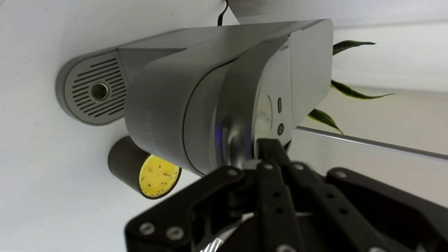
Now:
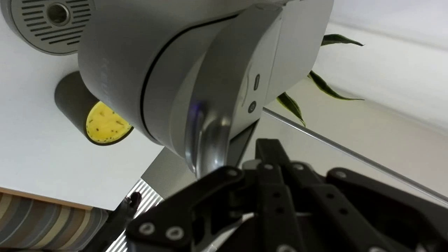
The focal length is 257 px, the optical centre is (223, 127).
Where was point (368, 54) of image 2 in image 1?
[385, 48]
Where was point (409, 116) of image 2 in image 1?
out of view
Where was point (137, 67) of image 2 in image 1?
[177, 121]
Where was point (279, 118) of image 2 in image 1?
[313, 132]
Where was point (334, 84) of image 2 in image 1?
[361, 84]
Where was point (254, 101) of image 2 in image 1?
[281, 123]
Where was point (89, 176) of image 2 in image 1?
hidden
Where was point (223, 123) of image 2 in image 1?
moved
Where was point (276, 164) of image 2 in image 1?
on the gripper
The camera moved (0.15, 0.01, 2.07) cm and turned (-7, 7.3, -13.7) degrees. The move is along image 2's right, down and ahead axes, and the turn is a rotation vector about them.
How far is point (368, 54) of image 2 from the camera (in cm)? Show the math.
Match in image 1: (385, 48)
Lens distortion: small
With the camera's turn undone = (385, 48) rotated by (7, -7.3, 13.7) degrees = (364, 56)
Shift in x = 364 − 368 = -4 px, too small to triangulate
Estimated depth ≈ 81.4 cm
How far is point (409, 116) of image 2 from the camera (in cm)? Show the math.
Match in image 1: out of view, so can't triangulate
Estimated depth ≈ 93.5 cm
